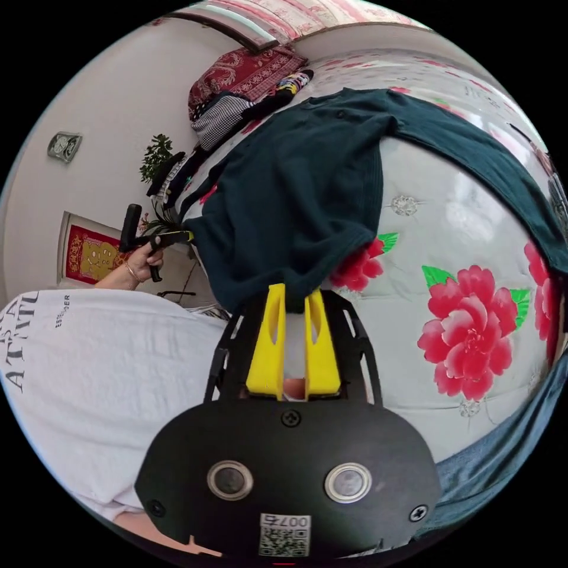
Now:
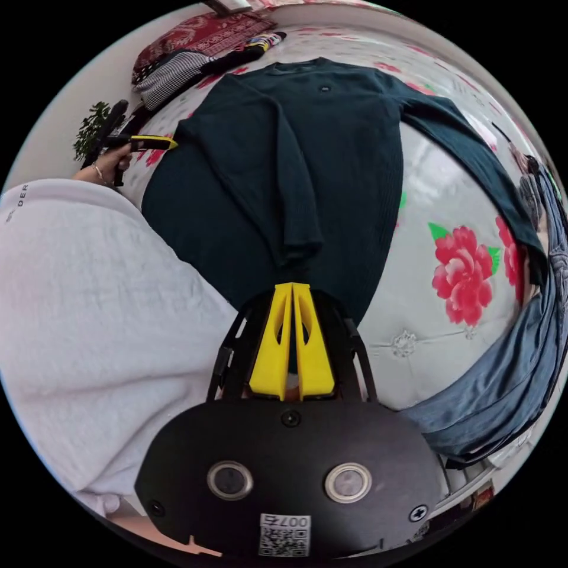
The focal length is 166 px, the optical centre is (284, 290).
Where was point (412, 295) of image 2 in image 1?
[390, 353]
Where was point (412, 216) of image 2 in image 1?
[403, 258]
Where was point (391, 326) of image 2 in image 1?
hidden
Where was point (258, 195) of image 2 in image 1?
[260, 243]
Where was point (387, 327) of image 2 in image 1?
hidden
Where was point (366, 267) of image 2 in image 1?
hidden
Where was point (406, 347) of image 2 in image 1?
hidden
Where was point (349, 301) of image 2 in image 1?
hidden
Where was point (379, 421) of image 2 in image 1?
on the gripper
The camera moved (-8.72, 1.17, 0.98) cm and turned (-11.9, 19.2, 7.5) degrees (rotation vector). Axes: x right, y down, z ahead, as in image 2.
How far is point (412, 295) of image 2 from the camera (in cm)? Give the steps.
Same point in image 1: (390, 353)
Lens distortion: too large to triangulate
Depth ≈ 15.0 cm
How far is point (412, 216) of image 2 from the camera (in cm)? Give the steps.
Same point in image 1: (403, 258)
Lens distortion: too large to triangulate
Depth ≈ 14.7 cm
